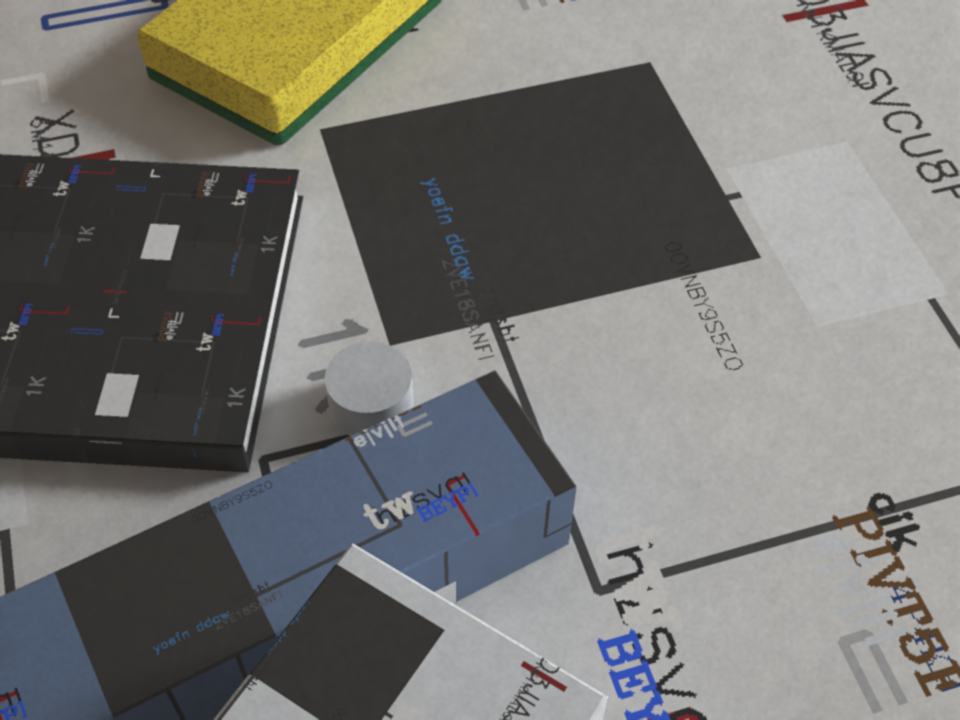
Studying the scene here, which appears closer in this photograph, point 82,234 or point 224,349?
point 224,349

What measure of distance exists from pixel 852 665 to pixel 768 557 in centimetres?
4.0

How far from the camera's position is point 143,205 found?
45.2cm

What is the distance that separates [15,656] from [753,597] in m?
0.211

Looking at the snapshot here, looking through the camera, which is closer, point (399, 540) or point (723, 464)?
point (399, 540)

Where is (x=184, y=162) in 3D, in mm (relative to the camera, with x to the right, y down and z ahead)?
(-114, -76, 485)

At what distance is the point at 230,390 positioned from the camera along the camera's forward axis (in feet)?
1.328

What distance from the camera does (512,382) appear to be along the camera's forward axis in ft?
1.397

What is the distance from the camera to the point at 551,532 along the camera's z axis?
376 mm

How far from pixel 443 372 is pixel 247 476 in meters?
0.075

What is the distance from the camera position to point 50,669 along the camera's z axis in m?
0.327

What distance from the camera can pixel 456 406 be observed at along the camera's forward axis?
37.5 cm

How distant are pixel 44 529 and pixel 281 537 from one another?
9.1 cm

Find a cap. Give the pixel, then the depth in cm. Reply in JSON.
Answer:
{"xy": [367, 386], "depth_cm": 40.4}

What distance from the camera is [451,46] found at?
1.725 feet

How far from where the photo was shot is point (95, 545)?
389 millimetres

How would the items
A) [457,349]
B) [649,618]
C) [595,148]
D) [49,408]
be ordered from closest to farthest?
[649,618], [49,408], [457,349], [595,148]

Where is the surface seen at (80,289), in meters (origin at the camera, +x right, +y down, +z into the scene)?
(-0.136, -0.024, 0.429)
